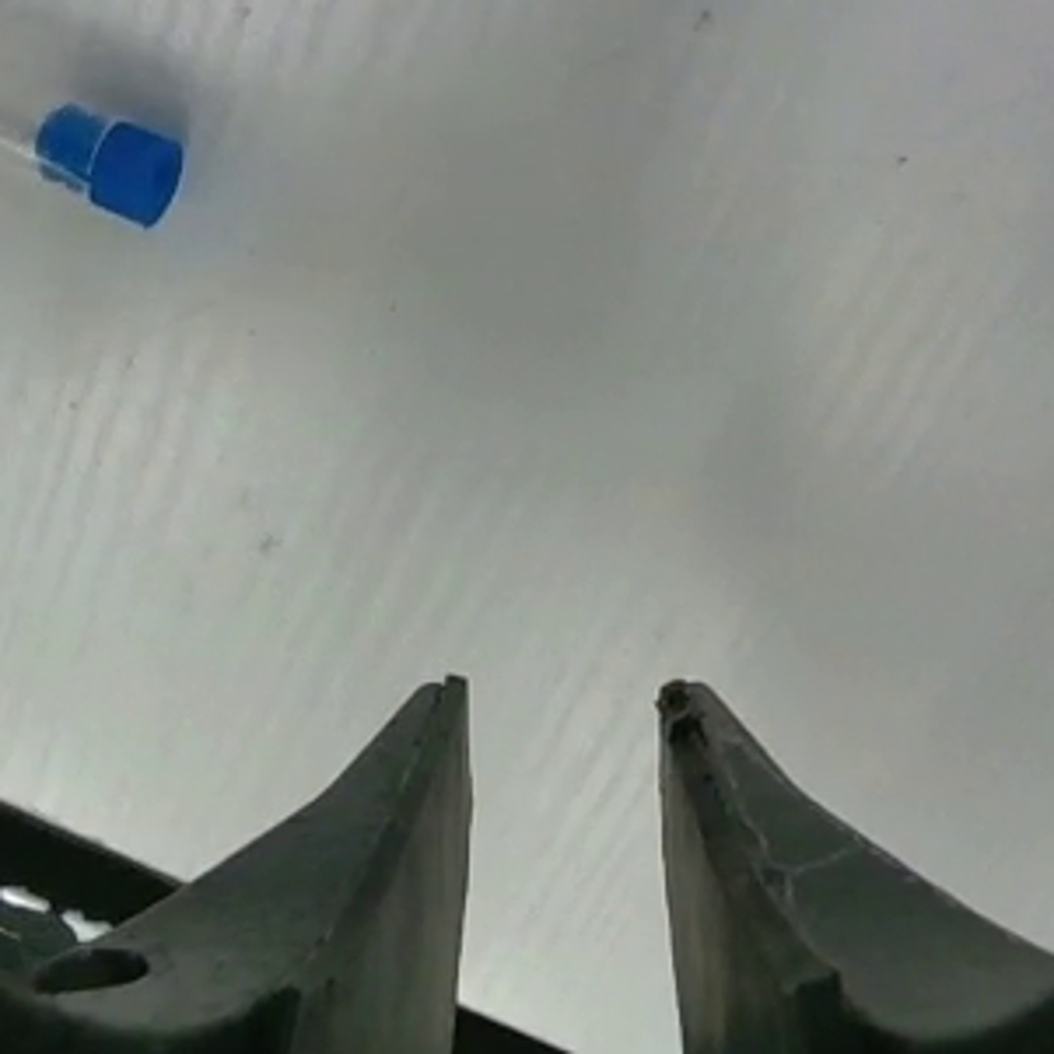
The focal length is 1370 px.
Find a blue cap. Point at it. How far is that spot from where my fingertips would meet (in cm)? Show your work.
Where the fingertips would meet: pixel (564, 708), depth ≈ 14.9 cm
Blue cap: pixel (127, 166), depth ≈ 18.7 cm
Forward = object depth − fingertip depth = 18.7 − 14.9 = 3.8 cm
Right of the fingertips ≈ -6.1 cm
Down from the fingertips ≈ -7.0 cm
Distance = √(forward² + right² + down²) = √(3.8² + (-6.1)² + (-7.0)²) = 10.0 cm
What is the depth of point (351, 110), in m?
0.191
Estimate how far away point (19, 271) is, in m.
0.202
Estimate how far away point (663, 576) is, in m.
0.210
